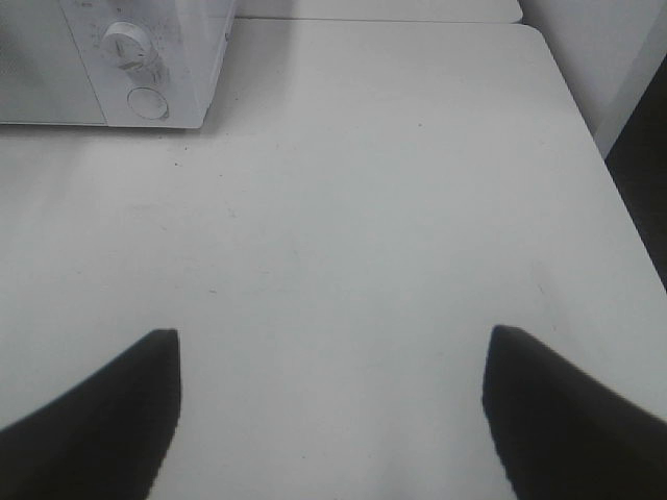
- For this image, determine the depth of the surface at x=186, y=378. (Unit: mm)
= 363
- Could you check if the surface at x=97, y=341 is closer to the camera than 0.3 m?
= no
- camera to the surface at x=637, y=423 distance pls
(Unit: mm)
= 78
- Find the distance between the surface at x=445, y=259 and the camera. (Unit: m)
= 0.432
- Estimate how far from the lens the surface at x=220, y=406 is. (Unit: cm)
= 35.0
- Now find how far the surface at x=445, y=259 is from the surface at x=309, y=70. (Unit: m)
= 0.305
